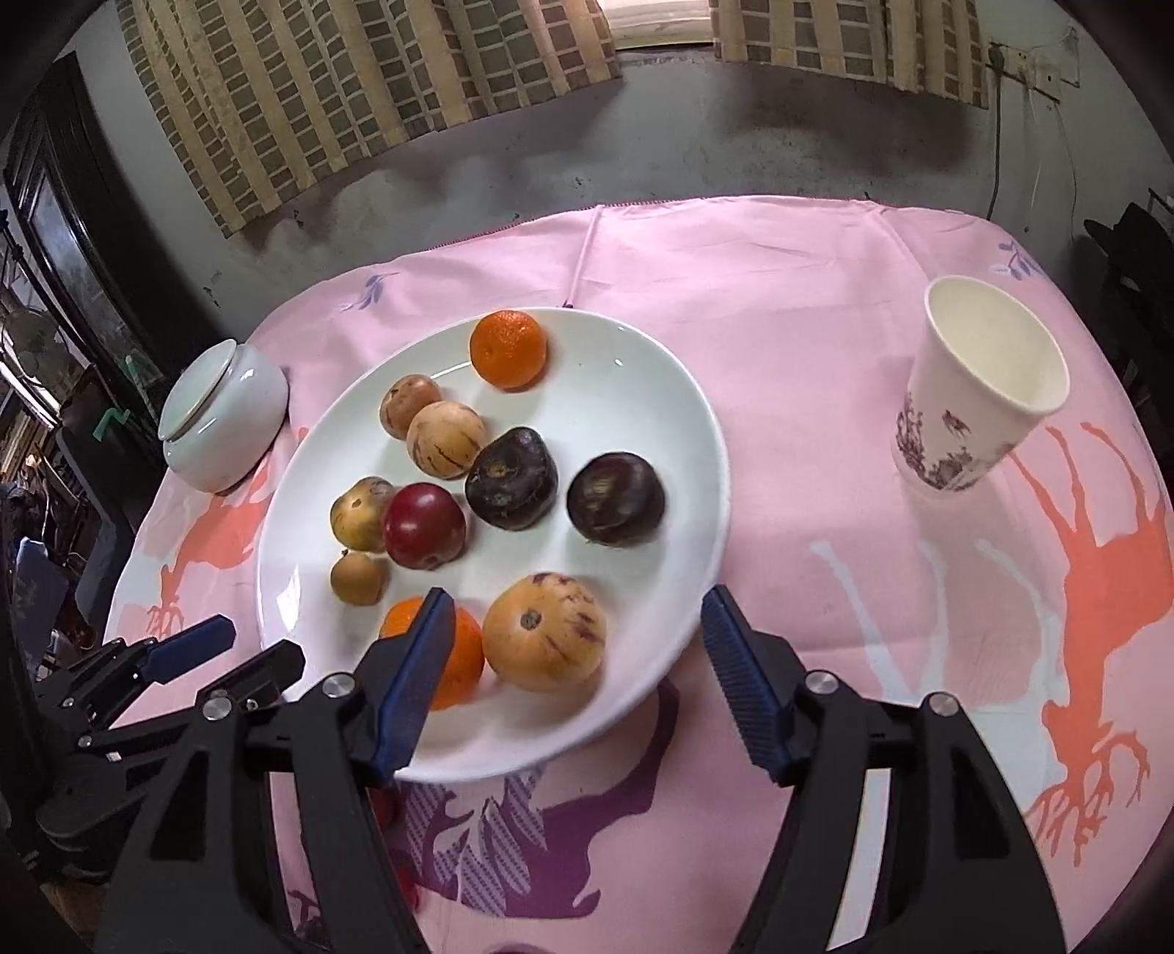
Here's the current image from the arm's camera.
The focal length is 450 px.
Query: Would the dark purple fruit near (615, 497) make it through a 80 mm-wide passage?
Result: yes
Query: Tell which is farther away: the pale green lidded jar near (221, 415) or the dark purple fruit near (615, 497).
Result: It would be the pale green lidded jar.
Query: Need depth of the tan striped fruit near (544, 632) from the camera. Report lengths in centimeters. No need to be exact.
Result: Estimated at 15 cm.
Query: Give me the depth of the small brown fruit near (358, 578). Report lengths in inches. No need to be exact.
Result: 8 in or so.
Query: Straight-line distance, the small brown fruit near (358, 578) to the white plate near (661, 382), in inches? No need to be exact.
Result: Just about 7 in.
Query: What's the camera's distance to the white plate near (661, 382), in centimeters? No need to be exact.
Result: 21 cm or so.
